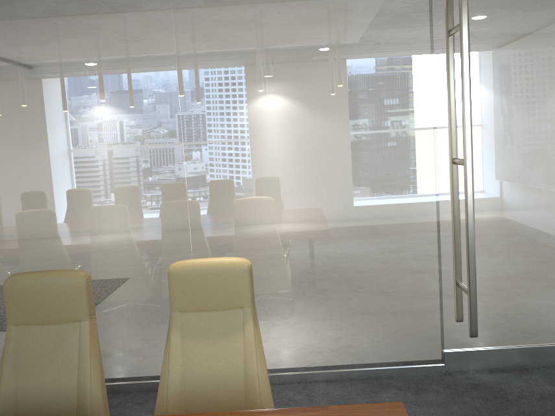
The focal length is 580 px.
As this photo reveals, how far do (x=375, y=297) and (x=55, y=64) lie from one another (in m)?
3.13

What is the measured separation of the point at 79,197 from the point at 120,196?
324 mm

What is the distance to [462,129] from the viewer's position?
4345mm

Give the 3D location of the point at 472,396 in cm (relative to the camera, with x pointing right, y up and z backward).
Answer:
(146, -141, -431)

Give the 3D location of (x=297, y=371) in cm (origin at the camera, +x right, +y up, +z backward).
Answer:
(16, -134, -476)

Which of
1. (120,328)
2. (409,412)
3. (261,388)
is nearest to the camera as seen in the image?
(261,388)

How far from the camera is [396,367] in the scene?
15.5 ft

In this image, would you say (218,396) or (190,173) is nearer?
(218,396)

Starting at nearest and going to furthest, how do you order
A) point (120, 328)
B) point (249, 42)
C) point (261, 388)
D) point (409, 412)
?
point (261, 388), point (409, 412), point (249, 42), point (120, 328)

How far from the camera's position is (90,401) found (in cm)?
283

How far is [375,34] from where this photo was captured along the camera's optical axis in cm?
444

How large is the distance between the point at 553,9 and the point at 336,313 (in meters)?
2.92

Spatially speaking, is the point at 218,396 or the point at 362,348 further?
the point at 362,348

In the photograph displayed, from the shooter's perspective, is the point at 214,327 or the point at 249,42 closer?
the point at 214,327

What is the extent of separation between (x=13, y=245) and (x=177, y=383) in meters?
2.50

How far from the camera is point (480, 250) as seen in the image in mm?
4645

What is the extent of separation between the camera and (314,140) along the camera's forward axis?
4.55 metres

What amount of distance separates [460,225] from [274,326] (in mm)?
1710

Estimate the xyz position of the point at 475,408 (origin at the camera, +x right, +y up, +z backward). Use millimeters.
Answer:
(1417, -1433, -4115)

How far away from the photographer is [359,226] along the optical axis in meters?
4.61

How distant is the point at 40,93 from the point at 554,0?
13.3 ft

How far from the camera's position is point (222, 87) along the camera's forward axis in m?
4.52

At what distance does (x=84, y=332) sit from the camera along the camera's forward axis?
2913 mm
